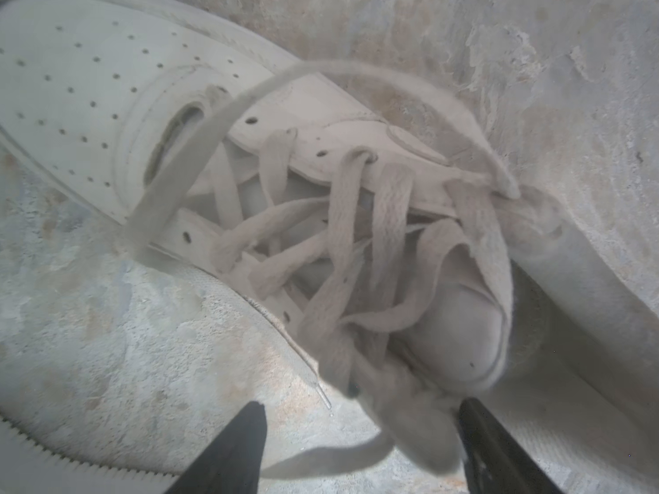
[request] The gripper should point straight at the white shoe at pixel (86,77). How far must it move in each in-plane direction (centimeters)?
[reply] 10.6 cm to the left, 9.0 cm up.
[request] How much does the wrist need to advance for the fingertips to be even with the white shoe at pixel (86,77) (centimeters)?
[reply] 6.8 cm.
